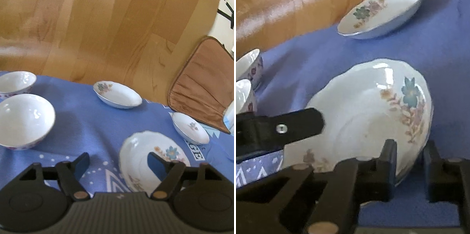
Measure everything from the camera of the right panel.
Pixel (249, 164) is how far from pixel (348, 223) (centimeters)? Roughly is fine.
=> approx 24 cm
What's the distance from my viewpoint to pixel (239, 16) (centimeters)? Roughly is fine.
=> Pixel (239, 16) sits about 58 cm away.
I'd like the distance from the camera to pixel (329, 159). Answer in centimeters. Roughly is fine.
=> It's 19 cm away.
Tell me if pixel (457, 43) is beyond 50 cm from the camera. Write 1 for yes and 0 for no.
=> 0
